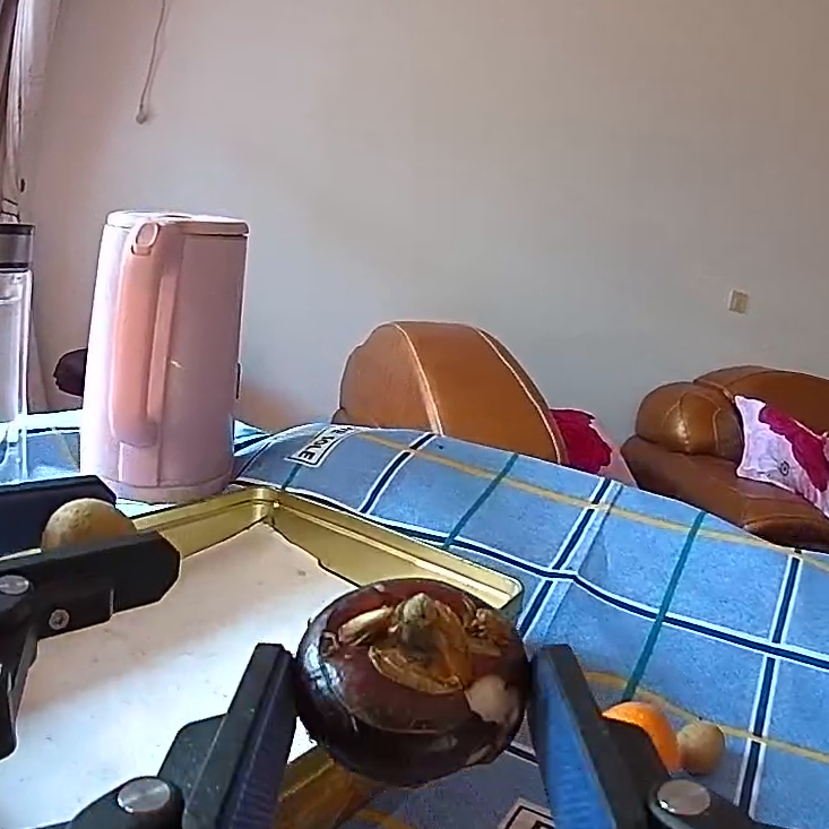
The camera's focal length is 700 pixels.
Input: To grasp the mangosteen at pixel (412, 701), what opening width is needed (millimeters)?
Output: Roughly 38 millimetres.
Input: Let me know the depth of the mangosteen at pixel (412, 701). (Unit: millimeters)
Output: Roughly 104 millimetres.
